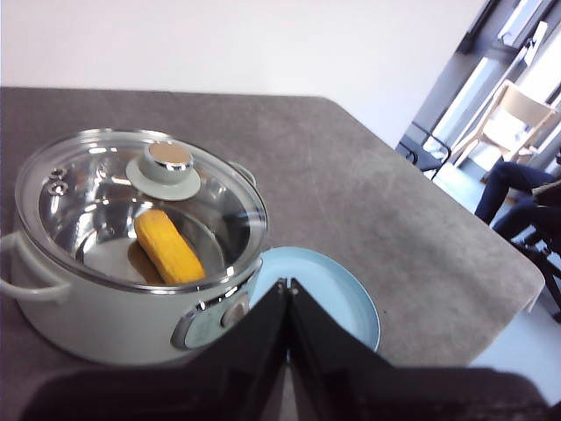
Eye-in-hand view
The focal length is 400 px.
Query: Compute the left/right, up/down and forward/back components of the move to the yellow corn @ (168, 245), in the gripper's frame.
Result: 128 mm to the left, 114 mm down, 277 mm forward
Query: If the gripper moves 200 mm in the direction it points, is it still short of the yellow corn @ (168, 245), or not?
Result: yes
